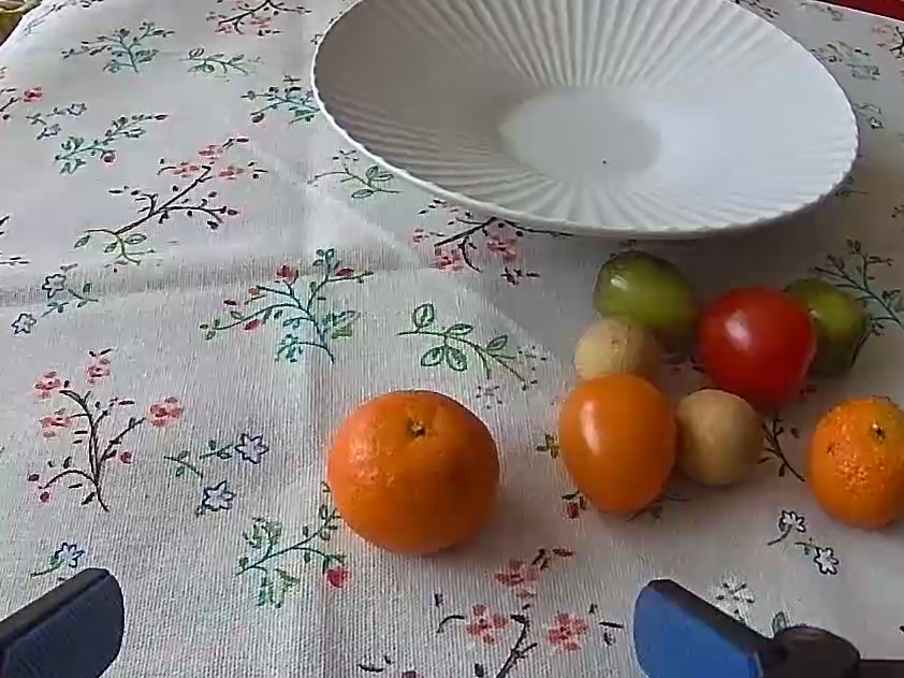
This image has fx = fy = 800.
The red tomato at pixel column 756, row 346 reaches the small orange at pixel column 866, row 461 after moving, by the camera's directions, 0.02 m to the right, 0.03 m down and 0.03 m back.
Carrying the orange tomato at pixel column 616, row 443 to the plate at pixel column 405, row 94 means a horizontal move to the left in the frame.
The way the red tomato at pixel column 756, row 346 must go, vertically in the frame, to land at the plate at pixel column 405, row 94 is up.
from the camera's view, the cloth at pixel column 147, row 330 is, relative to the orange tomato at pixel column 616, row 443, on the left.
To get the big orange at pixel column 412, row 472 to the position of the red tomato at pixel column 756, row 346, move it in camera terms 0.10 m to the right, 0.03 m up and 0.03 m forward.
Pushing the big orange at pixel column 412, row 472 to the plate at pixel column 405, row 94 moves it, in depth from the camera, farther
the depth move for the plate at pixel column 405, row 94 to reach the orange tomato at pixel column 616, row 443, relative to the camera, is closer
Along the image's vertical axis, the cloth at pixel column 147, row 330 is displaced from the small orange at pixel column 866, row 461 in this direction: up.
